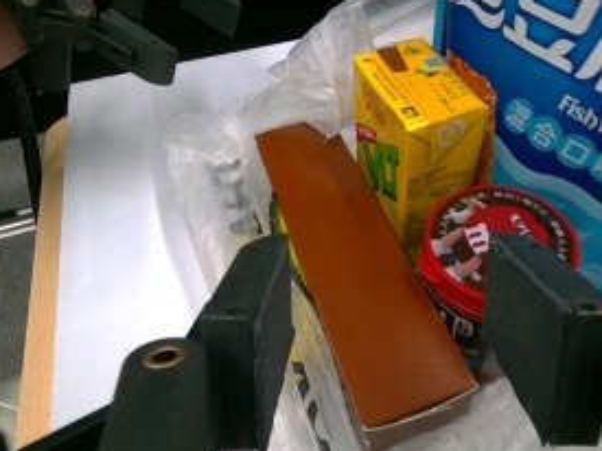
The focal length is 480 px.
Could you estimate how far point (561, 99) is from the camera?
183mm

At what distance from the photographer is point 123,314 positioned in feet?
0.934

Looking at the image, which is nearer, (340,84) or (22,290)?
(340,84)

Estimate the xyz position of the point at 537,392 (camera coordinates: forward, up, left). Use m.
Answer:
(0.077, -0.029, -0.040)

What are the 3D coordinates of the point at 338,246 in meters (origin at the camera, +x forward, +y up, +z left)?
(0.223, -0.010, -0.018)

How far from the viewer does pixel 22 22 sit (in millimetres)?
246

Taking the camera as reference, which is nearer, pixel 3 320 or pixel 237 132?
pixel 237 132

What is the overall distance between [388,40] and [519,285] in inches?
8.67

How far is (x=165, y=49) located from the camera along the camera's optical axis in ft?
0.819

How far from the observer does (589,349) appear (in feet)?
0.224

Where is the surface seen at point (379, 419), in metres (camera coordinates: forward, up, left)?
(0.170, -0.071, -0.029)

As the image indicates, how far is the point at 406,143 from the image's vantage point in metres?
0.203

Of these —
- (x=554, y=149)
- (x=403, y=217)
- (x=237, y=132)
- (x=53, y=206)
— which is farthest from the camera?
(x=53, y=206)

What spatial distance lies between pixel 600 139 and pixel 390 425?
5.35 inches

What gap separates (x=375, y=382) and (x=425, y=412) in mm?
22

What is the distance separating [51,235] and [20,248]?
3.465 feet

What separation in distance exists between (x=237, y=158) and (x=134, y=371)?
24.4cm

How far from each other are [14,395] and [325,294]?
0.276 meters

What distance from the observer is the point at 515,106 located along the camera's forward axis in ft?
0.665

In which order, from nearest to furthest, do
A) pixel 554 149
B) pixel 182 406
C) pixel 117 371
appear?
pixel 182 406
pixel 554 149
pixel 117 371

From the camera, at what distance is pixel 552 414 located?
7.3 cm

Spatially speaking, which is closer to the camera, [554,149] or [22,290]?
[554,149]

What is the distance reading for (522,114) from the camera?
0.201 m
